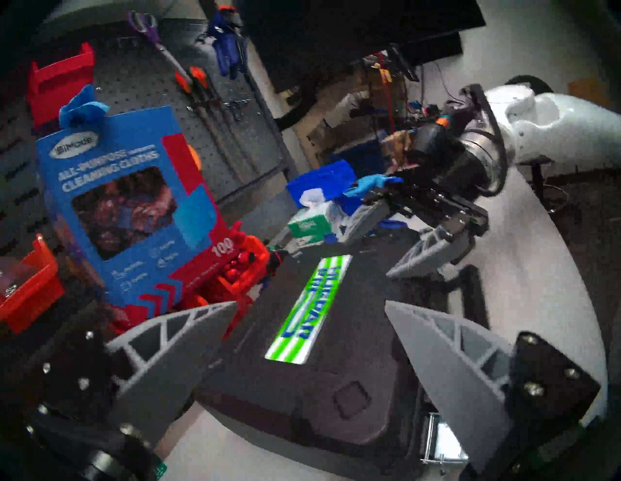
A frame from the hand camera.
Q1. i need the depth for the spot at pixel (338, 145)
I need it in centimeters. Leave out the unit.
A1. 118

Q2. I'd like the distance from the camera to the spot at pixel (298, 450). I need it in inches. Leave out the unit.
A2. 6

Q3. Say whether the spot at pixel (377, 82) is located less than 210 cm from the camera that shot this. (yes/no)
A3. yes

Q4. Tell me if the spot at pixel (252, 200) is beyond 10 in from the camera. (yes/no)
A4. yes

